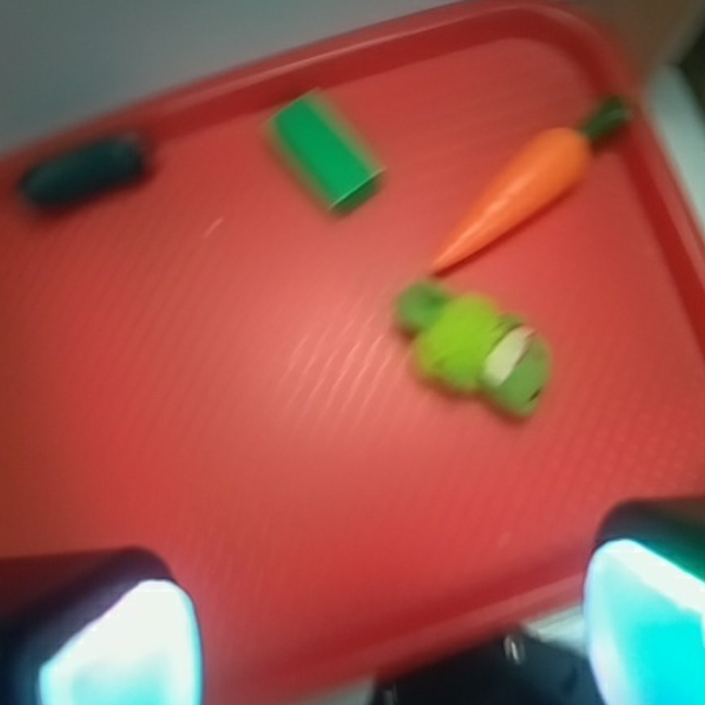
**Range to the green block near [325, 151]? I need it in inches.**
around 10.8 inches

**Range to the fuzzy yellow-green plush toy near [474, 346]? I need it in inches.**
around 9.6 inches

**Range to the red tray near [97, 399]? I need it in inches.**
around 10.6 inches

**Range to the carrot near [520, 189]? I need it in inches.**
around 10.4 inches

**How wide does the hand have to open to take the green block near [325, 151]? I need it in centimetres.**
around 3.4 centimetres

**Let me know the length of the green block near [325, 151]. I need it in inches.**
around 2.6 inches

